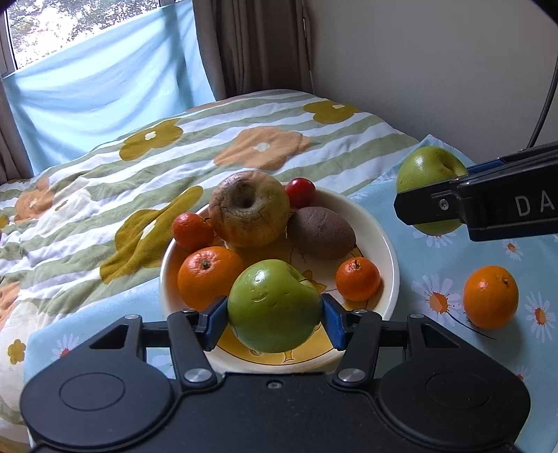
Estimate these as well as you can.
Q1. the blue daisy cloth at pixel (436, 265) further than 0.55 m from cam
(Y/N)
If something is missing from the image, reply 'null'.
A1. N.

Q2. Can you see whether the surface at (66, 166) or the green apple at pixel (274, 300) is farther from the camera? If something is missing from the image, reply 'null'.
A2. The surface at (66, 166).

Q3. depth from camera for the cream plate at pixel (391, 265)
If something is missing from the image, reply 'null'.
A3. 0.193 m.

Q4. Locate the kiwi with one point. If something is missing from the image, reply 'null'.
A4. (321, 233)

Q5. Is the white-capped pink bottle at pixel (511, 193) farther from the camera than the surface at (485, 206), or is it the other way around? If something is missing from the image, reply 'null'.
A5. null

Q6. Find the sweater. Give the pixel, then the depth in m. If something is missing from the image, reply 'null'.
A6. null

